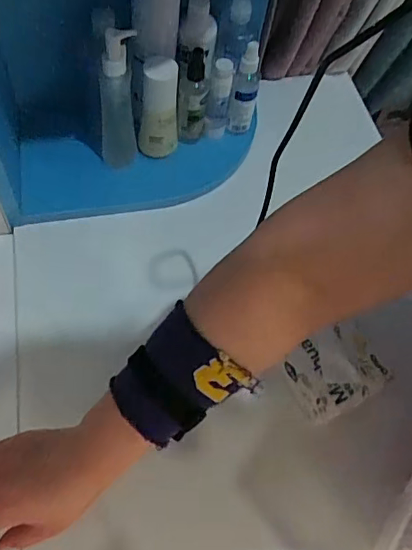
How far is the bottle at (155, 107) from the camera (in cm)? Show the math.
Edges: (158, 56), (157, 159)
Actual size ≈ 13.4 cm
Apparent size = √((158 − 157)² + (159 − 56)²) = 103 px
Focal length ≈ 500 px
Distance = focal length × actual size ÷ apparent size = 500 × 13.4 ÷ 103 = 65.0 cm
